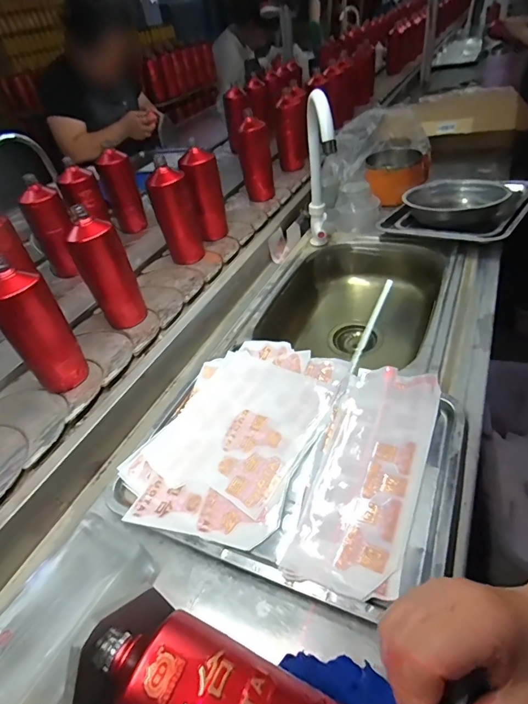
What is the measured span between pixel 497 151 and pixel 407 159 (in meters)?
0.328

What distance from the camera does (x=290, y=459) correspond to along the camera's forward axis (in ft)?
1.691

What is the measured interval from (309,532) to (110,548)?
0.699 feet

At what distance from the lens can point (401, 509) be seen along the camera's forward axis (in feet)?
1.440

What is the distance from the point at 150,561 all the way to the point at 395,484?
280 mm

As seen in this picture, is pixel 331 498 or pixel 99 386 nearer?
pixel 331 498

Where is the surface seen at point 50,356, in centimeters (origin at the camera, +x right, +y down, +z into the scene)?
(-32.1, 0.7, 62.1)

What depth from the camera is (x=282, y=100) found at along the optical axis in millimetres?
1207

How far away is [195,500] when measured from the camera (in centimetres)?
49.2

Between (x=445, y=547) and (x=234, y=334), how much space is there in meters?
0.465

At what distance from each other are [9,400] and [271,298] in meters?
0.494

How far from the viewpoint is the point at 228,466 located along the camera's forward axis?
0.525 meters

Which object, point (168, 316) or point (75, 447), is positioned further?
point (168, 316)

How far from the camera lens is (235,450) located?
542 millimetres

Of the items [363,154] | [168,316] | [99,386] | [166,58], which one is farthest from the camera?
[166,58]

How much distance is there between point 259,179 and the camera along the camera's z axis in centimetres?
111.8

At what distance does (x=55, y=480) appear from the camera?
0.533 meters

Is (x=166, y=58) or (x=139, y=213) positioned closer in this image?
(x=139, y=213)

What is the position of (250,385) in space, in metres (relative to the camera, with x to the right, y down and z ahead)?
(-0.021, 0.051, 0.620)

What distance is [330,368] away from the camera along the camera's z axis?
60.0 cm

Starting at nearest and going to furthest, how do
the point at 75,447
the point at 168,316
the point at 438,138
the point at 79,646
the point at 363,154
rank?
the point at 79,646
the point at 75,447
the point at 168,316
the point at 363,154
the point at 438,138

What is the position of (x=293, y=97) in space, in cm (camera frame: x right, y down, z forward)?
(8.8, -75.9, 122.9)

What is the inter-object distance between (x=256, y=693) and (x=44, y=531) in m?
0.405
